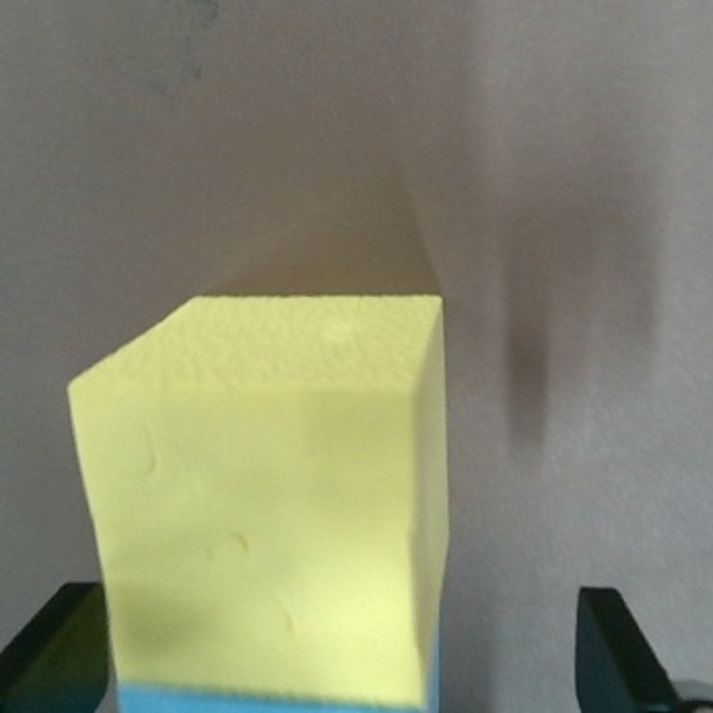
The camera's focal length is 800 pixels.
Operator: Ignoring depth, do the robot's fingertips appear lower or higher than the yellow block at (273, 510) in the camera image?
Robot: lower
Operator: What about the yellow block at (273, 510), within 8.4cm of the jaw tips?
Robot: yes
